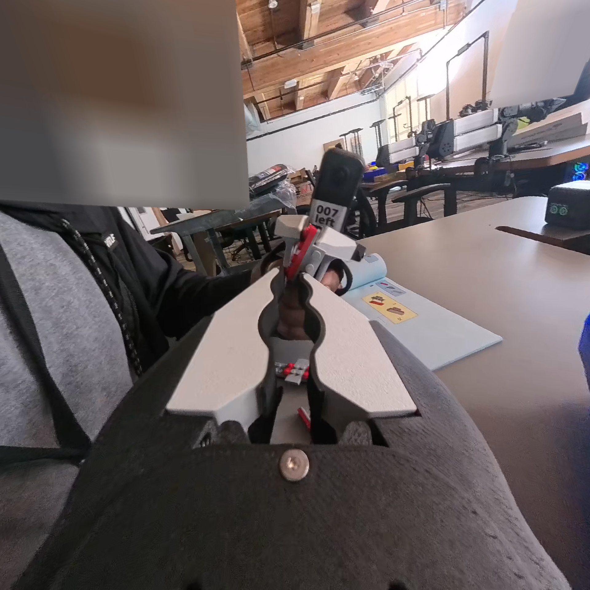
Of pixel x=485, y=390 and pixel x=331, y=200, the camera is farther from pixel x=331, y=200.
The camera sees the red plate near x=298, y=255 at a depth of 0.135 metres.
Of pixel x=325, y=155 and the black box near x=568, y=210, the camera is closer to pixel x=325, y=155.
